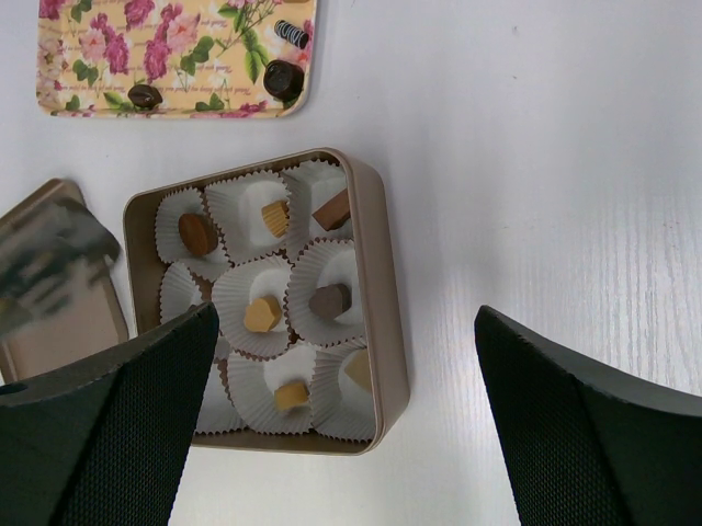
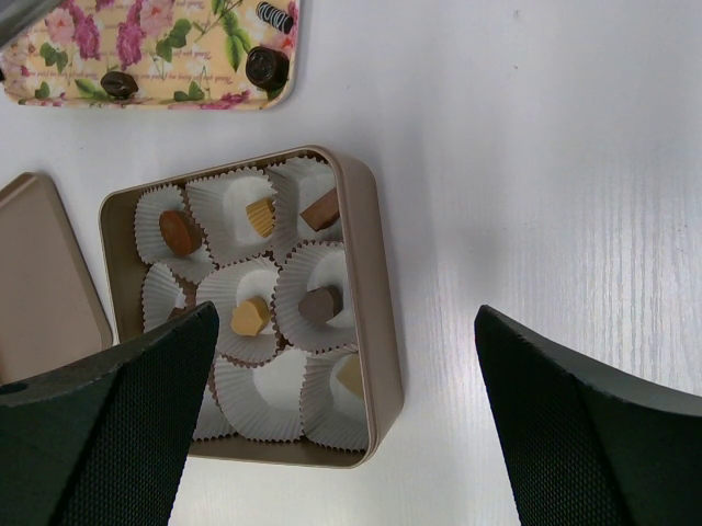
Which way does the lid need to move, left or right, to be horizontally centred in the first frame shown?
Right.
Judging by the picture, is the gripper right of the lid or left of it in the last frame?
Right.
